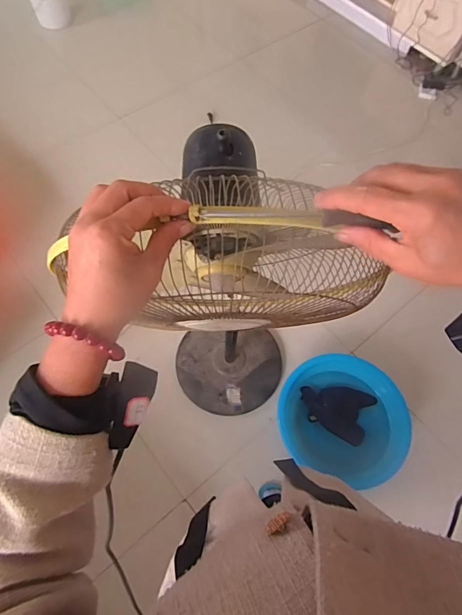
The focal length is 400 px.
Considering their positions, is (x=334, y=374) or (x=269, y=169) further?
(x=269, y=169)

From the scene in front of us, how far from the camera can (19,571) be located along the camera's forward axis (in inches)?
10.74

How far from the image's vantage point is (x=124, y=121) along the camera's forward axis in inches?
80.67

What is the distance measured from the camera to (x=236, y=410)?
4.737 feet

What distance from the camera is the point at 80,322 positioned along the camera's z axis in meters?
0.290

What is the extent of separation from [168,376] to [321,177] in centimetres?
131.5

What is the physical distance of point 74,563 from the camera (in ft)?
1.004

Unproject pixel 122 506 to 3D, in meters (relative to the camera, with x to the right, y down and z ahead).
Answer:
(-0.353, 0.652, 1.310)

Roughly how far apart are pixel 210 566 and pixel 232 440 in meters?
1.190

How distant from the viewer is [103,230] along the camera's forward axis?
272 millimetres

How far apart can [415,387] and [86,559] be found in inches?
57.67

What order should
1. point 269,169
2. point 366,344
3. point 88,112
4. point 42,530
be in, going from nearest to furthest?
point 42,530
point 366,344
point 88,112
point 269,169

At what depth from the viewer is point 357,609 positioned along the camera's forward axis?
0.210 m

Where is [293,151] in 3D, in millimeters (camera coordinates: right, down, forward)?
(354, -884, 2262)

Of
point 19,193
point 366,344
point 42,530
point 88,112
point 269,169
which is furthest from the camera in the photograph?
point 269,169

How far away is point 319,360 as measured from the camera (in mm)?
1493

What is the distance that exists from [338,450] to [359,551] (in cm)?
124.0

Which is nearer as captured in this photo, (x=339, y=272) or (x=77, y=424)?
(x=77, y=424)

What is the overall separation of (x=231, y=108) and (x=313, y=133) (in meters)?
0.483

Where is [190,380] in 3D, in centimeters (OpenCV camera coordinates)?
(-15.0, 27.0, 149.2)

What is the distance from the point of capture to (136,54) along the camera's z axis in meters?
2.400

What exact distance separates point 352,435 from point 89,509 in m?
1.245
